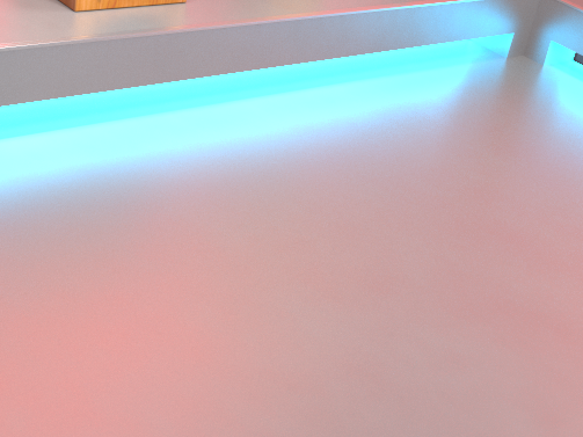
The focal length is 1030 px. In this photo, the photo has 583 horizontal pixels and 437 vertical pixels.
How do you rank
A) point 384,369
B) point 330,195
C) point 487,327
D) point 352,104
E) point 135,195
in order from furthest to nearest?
1. point 352,104
2. point 330,195
3. point 135,195
4. point 487,327
5. point 384,369

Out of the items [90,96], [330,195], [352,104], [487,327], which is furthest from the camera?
[352,104]

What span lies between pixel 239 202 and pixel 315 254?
269 mm

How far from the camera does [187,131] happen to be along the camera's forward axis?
2.83m

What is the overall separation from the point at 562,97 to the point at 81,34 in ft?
5.78

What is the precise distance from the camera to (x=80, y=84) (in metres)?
2.65

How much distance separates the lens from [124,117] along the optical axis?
9.30ft

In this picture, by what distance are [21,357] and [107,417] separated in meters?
0.22

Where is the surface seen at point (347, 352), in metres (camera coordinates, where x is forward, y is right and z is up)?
(2.07, 0.11, -0.27)

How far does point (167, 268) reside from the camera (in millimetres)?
2225

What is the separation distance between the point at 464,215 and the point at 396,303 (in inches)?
20.3

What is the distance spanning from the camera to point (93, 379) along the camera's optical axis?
6.13 feet

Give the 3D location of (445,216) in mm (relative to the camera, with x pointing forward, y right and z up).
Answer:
(2659, 401, 6)

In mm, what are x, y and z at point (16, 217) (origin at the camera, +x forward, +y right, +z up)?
(2300, -608, 2)

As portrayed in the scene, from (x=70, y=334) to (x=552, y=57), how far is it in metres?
2.49

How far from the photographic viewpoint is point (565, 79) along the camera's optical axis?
3757 millimetres

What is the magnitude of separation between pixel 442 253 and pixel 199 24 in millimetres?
933

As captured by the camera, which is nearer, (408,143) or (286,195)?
(286,195)

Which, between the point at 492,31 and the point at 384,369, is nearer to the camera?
the point at 384,369

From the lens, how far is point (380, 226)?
255cm

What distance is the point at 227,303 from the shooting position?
7.06ft

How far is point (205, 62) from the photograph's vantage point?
2892 mm

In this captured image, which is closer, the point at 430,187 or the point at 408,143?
the point at 430,187
